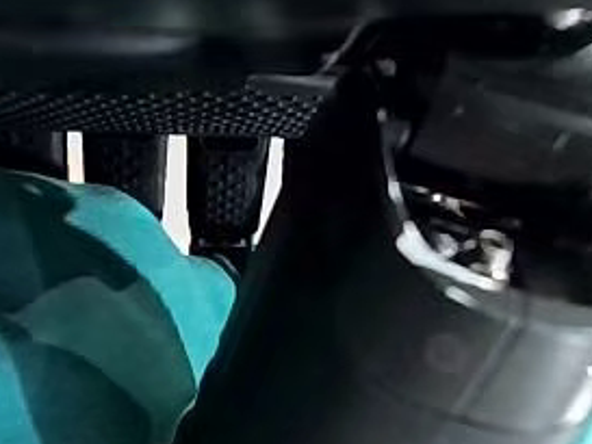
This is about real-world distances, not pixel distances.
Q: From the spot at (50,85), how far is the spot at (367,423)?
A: 5.2 cm
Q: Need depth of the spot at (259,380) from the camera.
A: 7.6 cm
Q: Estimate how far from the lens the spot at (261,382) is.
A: 7.6 cm
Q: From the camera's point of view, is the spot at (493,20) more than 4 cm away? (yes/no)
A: yes
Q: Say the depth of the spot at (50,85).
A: 7.4 cm
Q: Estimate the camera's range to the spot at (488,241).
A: 7.0 cm
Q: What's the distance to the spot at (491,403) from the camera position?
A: 6.7 cm
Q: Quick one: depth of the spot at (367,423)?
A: 7.0 cm
